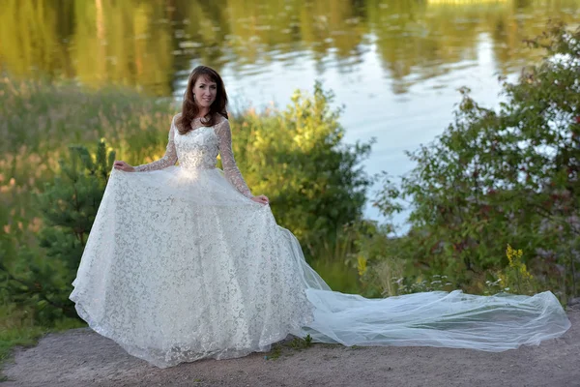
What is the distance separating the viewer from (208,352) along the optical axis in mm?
5371

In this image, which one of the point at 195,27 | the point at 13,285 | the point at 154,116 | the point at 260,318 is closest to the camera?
the point at 260,318

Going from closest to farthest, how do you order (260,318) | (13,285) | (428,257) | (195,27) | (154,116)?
(260,318) → (13,285) → (428,257) → (154,116) → (195,27)

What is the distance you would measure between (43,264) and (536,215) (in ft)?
15.7

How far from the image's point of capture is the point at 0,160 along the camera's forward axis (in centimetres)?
1289

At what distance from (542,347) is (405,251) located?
12.0 ft

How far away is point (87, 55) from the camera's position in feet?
90.7

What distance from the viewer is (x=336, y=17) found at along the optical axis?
35375mm

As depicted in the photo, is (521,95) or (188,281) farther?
(521,95)

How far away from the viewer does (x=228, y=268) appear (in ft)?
17.4

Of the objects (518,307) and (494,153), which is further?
(494,153)

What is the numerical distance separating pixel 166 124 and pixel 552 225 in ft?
25.6

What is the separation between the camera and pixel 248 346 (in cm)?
531

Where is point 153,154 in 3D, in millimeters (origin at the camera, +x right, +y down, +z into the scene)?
(-2161, -618, 13375)

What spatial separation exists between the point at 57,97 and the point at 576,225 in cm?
1055

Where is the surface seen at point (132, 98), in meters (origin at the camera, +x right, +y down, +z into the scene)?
(-3.08, -1.86, 16.58)

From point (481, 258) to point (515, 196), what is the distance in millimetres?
688

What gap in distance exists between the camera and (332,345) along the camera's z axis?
218 inches

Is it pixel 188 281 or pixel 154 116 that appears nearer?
pixel 188 281

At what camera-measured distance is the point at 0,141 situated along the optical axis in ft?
44.8

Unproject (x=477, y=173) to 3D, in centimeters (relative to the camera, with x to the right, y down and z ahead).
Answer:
(188, -20, 850)

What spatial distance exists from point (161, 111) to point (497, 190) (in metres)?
8.63

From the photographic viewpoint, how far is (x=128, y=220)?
5445 mm
